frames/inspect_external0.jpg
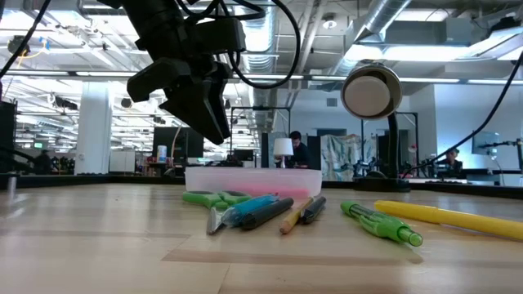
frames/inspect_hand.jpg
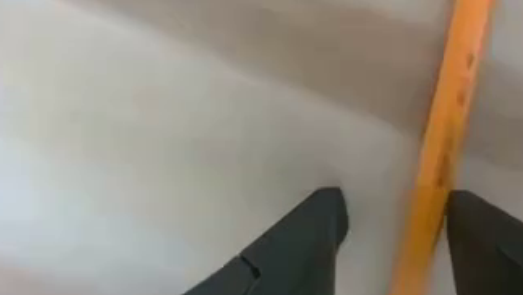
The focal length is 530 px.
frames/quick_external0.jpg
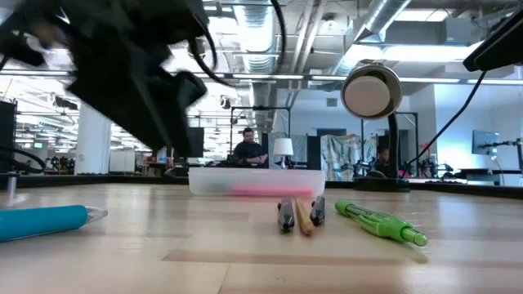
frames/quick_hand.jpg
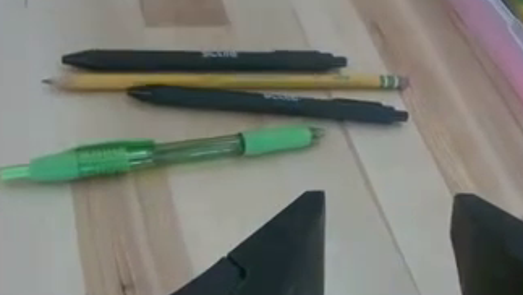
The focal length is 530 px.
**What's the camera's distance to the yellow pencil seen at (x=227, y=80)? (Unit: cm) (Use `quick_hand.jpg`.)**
27.1cm

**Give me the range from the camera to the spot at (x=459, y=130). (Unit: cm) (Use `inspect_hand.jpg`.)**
10.0cm

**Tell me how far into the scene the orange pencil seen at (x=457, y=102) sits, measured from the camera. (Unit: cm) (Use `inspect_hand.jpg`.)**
9.9cm

